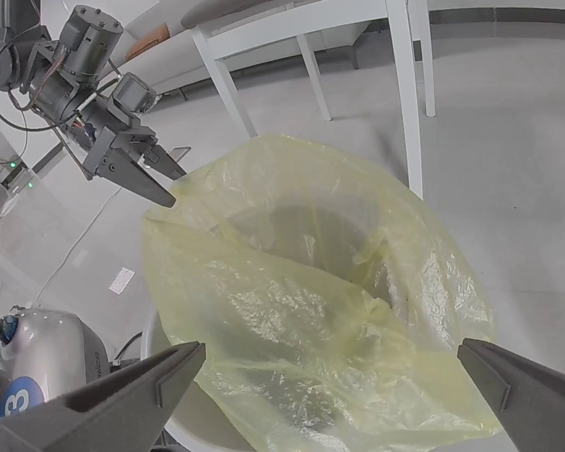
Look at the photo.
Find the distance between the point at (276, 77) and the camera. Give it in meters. Somewhere near 1.453 m.
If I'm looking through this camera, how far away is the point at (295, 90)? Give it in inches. Somewhere near 47.2 in.
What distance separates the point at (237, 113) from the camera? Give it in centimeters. It's 53.5 cm away.
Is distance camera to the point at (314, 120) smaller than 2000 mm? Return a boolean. true
